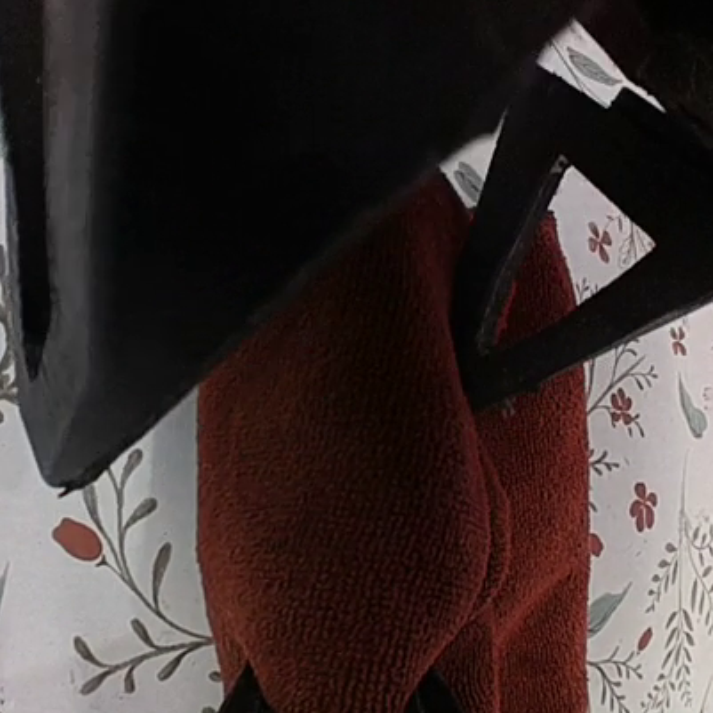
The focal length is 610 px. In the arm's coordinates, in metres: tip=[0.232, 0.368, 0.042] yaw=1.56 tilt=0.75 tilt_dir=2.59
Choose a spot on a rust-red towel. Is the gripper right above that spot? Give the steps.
Rust-red towel: pixel (392, 532)
Spot straight below the gripper: (268, 628)
Error right in the picture ≈ 0.000 m
Error up in the picture ≈ 0.026 m
Picture right, in the arm's axes = (cos(yaw), sin(yaw)) = (cos(1.56), sin(1.56)) = (0.011, 1.000)
Picture up, in the arm's axes = (-sin(yaw), cos(yaw)) = (-1.000, 0.011)
Move = error right × picture right + error up × picture up = 0.000 × (0.011, 1.000) + 0.026 × (-1.000, 0.011) = (-0.026, 0.000) m
Goal = tip + move = (0.232, 0.368) + (-0.026, 0.000) = (0.206, 0.368) m
Length of the move = √((-0.026)² + 0.000²) = 0.026 m
Lined up (within 0.02 m)? 0.026 ≥ 0.02, so no
